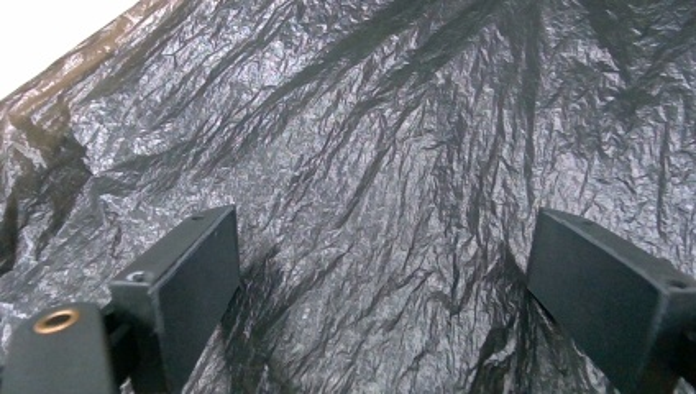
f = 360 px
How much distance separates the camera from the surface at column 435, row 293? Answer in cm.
Around 10.2 cm

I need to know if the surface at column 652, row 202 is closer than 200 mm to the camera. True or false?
True

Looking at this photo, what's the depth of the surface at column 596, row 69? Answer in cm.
Around 14.2 cm

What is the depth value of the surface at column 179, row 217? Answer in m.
Around 0.098 m

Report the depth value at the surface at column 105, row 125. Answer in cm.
Around 12.5 cm

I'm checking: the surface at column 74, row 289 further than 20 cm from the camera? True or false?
False

